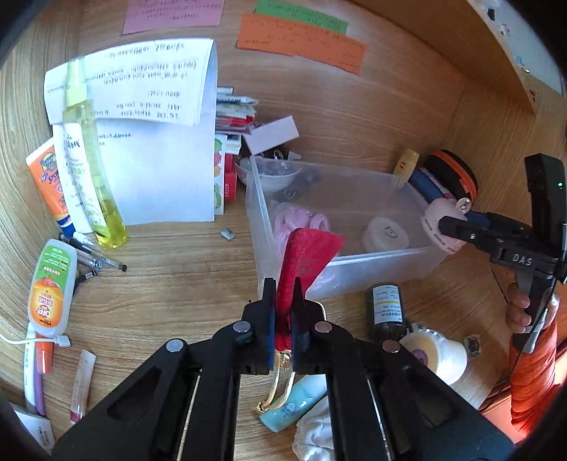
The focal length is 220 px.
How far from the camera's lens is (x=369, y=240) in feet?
0.88

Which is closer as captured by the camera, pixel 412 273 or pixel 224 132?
pixel 224 132

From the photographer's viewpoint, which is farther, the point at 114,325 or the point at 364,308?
the point at 364,308

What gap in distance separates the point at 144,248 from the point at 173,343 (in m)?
0.20

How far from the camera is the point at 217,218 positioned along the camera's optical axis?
0.28m

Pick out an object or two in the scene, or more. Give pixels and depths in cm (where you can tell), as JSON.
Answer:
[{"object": "red pouch", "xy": [305, 255]}, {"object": "white round tin", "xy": [386, 234], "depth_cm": 26.9}, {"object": "table", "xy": [170, 280], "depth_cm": 20.0}]

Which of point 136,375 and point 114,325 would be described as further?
point 114,325

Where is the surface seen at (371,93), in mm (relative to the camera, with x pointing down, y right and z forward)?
(-251, 160, 321)

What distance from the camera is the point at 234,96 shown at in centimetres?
21.7

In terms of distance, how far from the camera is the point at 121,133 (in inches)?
6.34

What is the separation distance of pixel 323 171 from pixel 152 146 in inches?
8.56

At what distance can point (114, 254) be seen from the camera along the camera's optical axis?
19.9 centimetres

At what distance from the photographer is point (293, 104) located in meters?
0.31

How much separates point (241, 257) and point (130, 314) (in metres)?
0.14

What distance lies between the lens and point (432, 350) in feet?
0.42

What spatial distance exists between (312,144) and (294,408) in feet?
1.27

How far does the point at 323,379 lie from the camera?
0.15 metres

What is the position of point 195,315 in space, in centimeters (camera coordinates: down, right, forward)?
(8.1, -8.3, 18.0)
